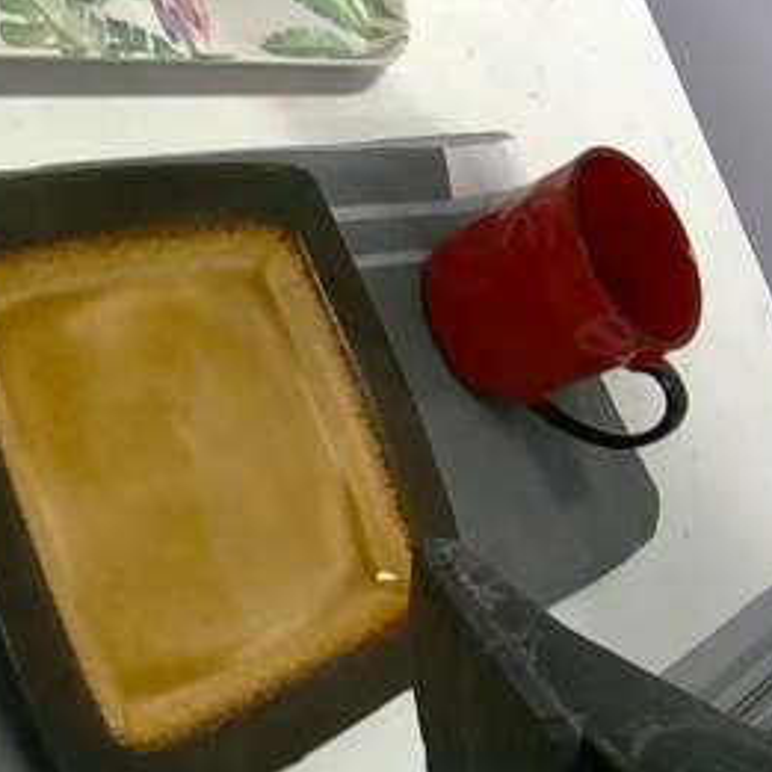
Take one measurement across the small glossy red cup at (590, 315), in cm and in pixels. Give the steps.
Real size ≈ 10.9 cm
Opposite edges: (472, 386), (693, 254)
Size in the image = √((693 - 472)² + (386 - 254)²) = 257 px
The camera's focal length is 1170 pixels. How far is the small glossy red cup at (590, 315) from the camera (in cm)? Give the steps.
Distance from the camera = focal length × real size / size in the image = 1170 × 10.9 / 257 = 49.6 cm
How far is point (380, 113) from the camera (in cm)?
53.6
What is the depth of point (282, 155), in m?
0.471
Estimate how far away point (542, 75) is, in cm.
64.9
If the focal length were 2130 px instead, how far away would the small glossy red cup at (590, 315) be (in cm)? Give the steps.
Distance from the camera = focal length × real size / size in the image = 2130 × 10.9 / 257 = 90.3 cm
